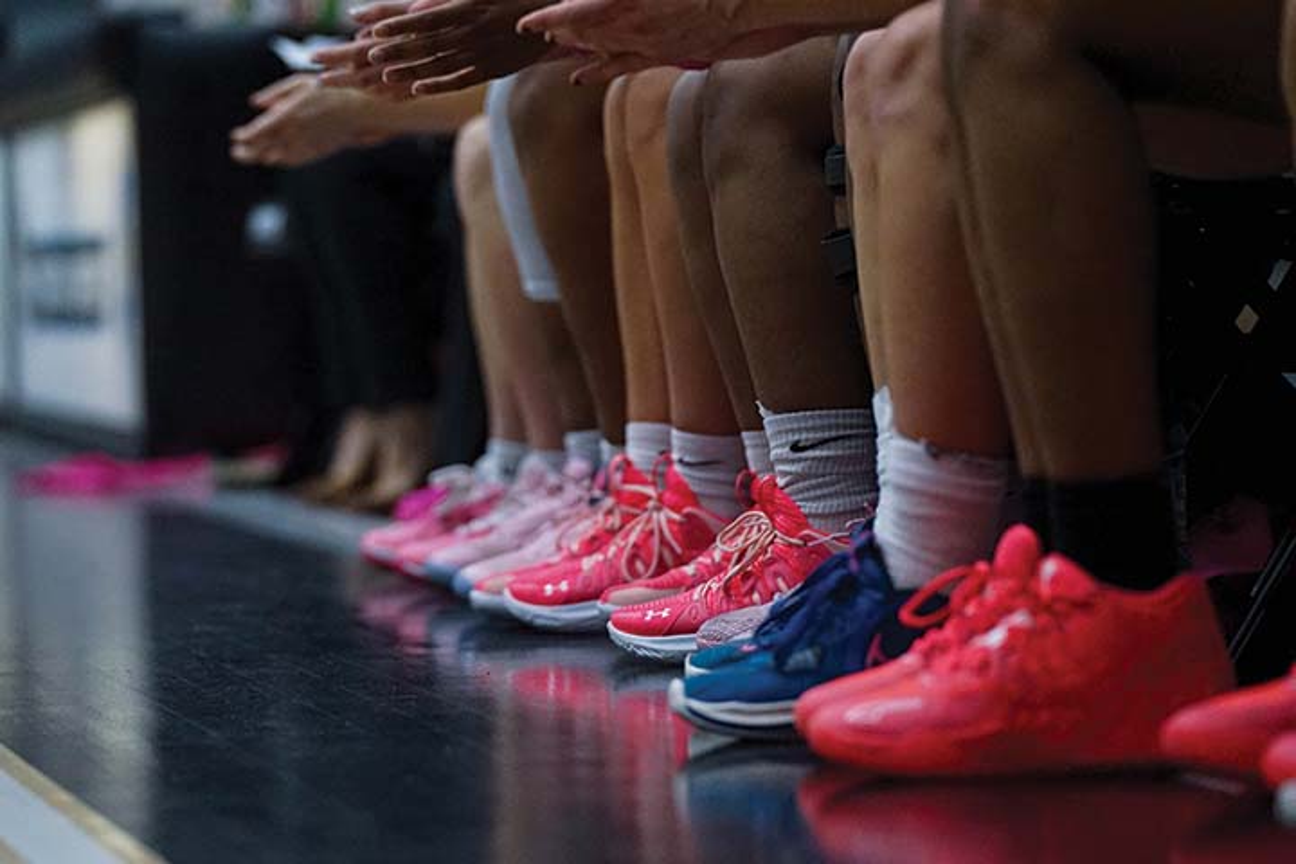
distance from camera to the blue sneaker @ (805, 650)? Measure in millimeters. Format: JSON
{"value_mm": 2306}
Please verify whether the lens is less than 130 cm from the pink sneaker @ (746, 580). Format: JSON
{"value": false}
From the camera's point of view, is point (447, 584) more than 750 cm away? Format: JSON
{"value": false}
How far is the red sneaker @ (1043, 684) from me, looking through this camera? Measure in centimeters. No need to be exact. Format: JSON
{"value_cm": 213}
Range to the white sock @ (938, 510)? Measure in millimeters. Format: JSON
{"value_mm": 2274}
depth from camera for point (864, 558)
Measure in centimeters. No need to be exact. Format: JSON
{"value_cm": 229}
